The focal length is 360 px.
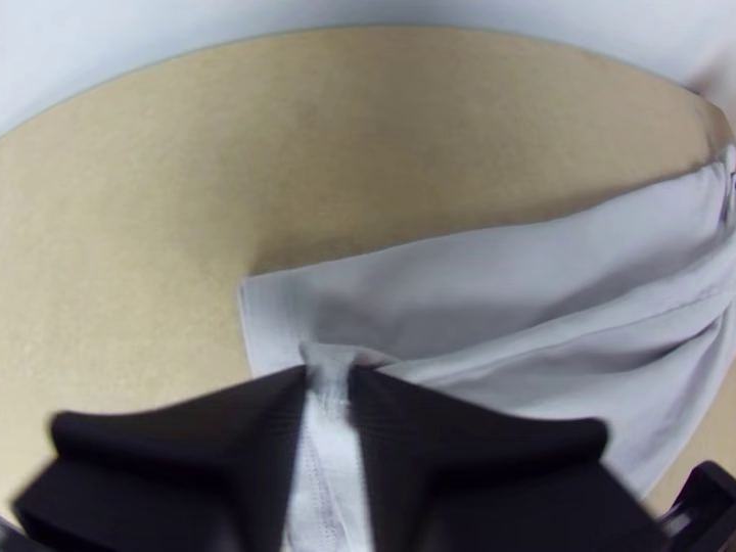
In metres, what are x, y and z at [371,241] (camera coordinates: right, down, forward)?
(0.002, -0.015, 0.156)

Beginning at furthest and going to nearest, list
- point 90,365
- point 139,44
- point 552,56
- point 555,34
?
1. point 555,34
2. point 552,56
3. point 139,44
4. point 90,365

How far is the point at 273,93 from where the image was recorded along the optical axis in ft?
0.53

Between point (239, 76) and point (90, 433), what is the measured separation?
7.27 inches

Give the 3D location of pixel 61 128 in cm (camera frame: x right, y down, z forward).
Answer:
(-17.5, -8.9, 13.3)

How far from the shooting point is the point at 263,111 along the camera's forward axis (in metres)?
0.16

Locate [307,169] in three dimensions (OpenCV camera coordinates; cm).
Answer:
(-2.7, -5.0, 15.7)

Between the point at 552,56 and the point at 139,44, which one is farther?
the point at 552,56

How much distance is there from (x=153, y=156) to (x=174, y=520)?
16.5 cm

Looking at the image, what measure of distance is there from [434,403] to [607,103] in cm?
31.4

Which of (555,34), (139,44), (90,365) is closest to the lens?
(90,365)

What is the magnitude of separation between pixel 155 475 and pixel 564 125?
27.4cm

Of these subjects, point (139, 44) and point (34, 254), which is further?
point (139, 44)

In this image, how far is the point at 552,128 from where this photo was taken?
0.658 ft

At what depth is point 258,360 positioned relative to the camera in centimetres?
13.4

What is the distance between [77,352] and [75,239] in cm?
5.5

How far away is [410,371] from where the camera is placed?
0.445ft

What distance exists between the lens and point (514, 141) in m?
0.19

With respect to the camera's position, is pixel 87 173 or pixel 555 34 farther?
pixel 555 34

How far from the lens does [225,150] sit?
0.495 feet

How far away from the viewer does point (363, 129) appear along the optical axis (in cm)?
16.7

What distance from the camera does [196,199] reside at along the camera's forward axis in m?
0.14
